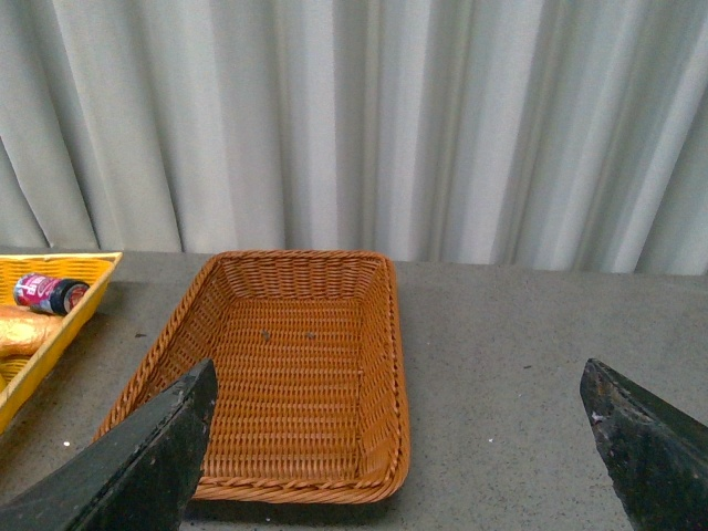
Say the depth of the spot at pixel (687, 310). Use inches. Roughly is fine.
24

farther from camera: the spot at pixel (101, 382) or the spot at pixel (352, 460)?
spot at pixel (101, 382)

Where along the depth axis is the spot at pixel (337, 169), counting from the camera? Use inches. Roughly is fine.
26

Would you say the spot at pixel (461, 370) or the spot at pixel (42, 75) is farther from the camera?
spot at pixel (42, 75)

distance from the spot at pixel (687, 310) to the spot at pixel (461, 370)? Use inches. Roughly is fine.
14

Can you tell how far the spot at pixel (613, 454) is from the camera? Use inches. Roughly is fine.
4

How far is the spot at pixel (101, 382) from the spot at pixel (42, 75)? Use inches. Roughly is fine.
18

